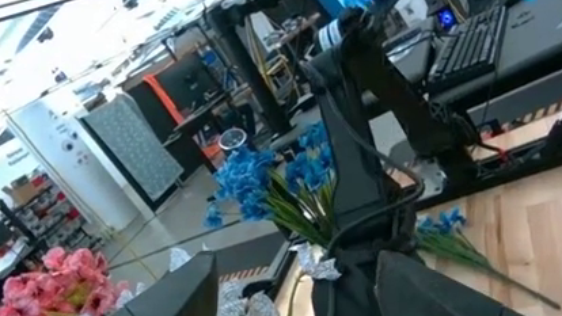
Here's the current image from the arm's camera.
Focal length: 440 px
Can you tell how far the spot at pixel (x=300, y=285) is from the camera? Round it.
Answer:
~81 centimeters
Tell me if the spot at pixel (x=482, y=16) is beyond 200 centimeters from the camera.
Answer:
no
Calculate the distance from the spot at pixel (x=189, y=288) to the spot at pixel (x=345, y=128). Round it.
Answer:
~41 centimeters
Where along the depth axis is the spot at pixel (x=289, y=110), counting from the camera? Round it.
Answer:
~137 centimeters
